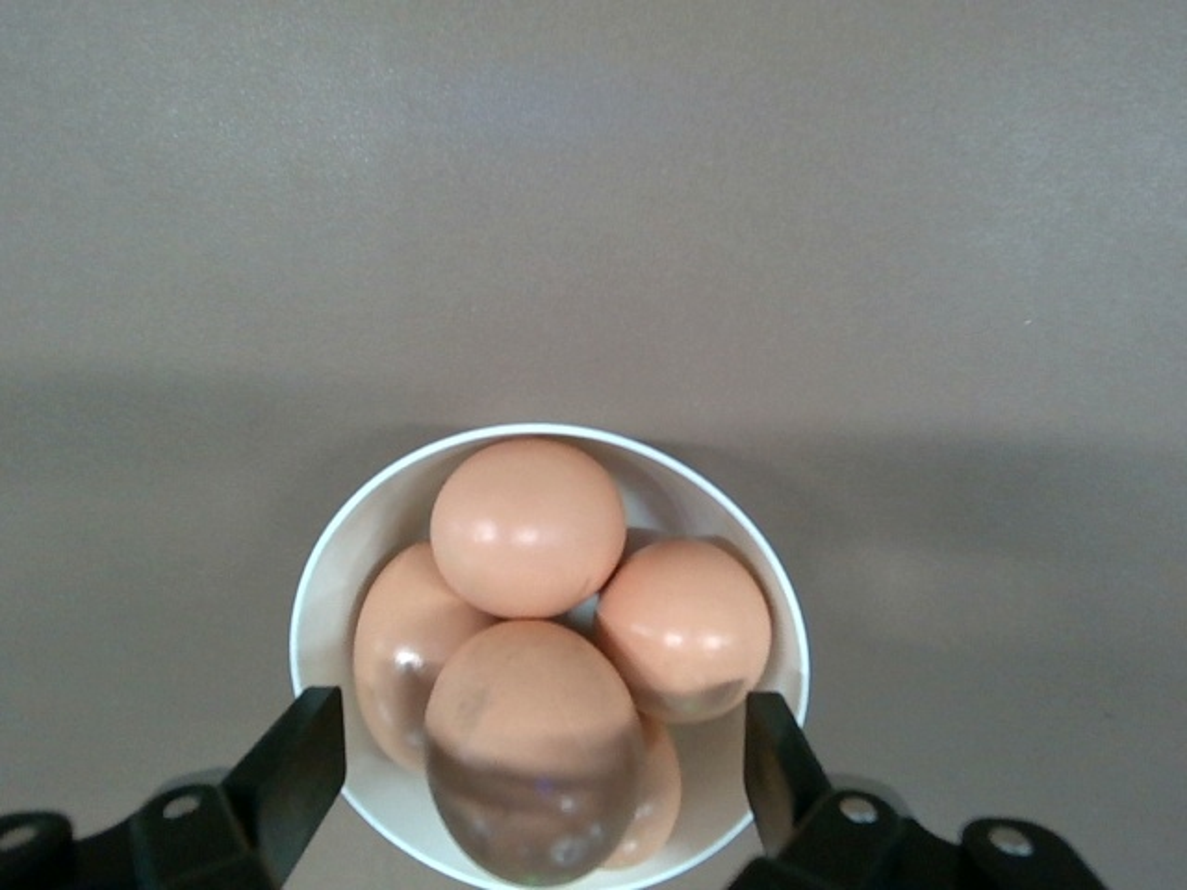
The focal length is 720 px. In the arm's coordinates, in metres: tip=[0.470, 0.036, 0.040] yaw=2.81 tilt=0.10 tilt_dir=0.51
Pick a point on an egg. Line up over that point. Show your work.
Egg: at (535, 744)
Spot straight below the gripper: (550, 709)
Offset right in the picture ~ 0.000 m
Offset up in the picture ~ 0.009 m (measured in the arm's xy plane; from this camera angle, the point appears below the landing spot)
Picture right, in the arm's axes = (cos(yaw), sin(yaw)) = (cos(2.81), sin(2.81)) = (-0.946, 0.326)
Picture up, in the arm's axes = (-sin(yaw), cos(yaw)) = (-0.326, -0.946)
Move = offset right * picture right + offset up * picture up = 0.000 * (-0.946, 0.326) + 0.009 * (-0.326, -0.946) = (-0.003, -0.009) m
Goal = tip + move = (0.470, 0.036) + (-0.003, -0.009) = (0.467, 0.027) m
Length of the move = sqrt((-0.003)**2 + (-0.009)**2) = 0.009 m
Lined up before the move (within 0.02 m)? 0.009 < 0.02, so yes
